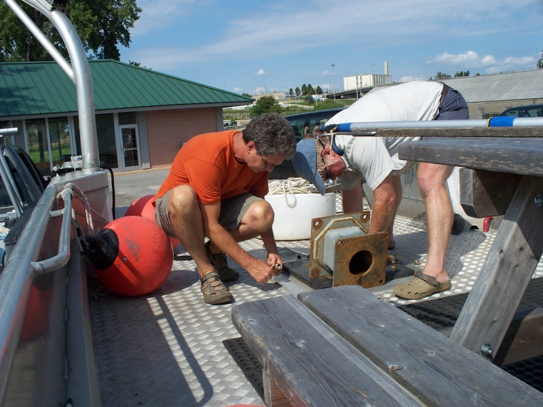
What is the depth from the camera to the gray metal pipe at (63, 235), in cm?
130.3
